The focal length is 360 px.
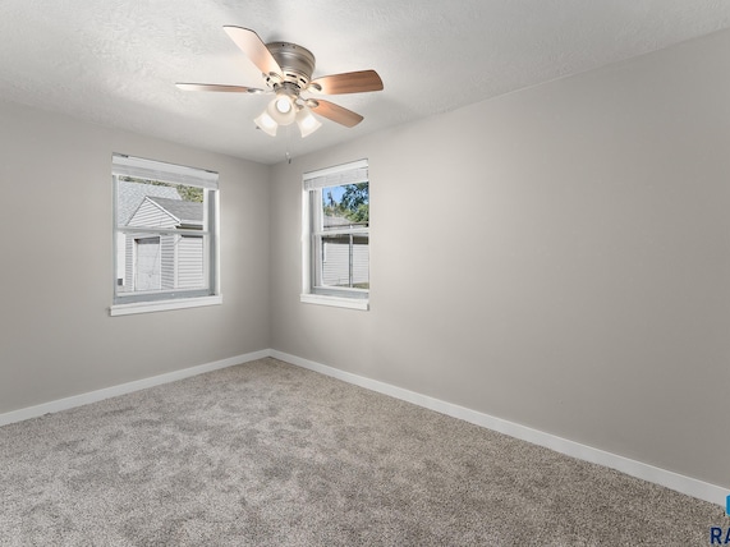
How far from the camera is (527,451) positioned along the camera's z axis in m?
2.39

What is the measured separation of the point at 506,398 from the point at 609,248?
3.98ft

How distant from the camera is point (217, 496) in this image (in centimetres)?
189

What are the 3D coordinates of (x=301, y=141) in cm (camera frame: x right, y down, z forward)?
(-64, -131, 359)

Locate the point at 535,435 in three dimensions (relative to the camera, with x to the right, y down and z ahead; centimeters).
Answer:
(116, 110, 251)

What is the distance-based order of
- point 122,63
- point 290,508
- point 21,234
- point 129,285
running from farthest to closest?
point 129,285 → point 21,234 → point 122,63 → point 290,508

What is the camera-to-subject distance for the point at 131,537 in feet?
5.25

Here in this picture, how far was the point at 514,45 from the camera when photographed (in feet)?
6.56

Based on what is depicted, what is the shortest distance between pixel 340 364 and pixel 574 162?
2.70m

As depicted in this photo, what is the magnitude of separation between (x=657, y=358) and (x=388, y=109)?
7.89 ft

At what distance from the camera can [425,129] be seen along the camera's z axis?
3021mm

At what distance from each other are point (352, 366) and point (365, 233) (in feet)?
4.42

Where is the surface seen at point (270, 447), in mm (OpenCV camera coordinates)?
(-626, 1152, 2390)

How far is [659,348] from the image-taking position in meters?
2.06

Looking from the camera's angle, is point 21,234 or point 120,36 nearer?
point 120,36

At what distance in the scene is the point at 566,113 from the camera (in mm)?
2347

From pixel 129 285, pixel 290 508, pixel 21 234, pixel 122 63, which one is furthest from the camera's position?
pixel 129 285

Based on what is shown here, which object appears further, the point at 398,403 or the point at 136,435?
the point at 398,403

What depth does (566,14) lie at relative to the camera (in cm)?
176

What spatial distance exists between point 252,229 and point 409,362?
2.44m

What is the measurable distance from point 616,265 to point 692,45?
1.19 m

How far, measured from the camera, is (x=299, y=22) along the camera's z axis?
1784 mm

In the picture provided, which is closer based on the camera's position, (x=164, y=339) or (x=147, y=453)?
(x=147, y=453)
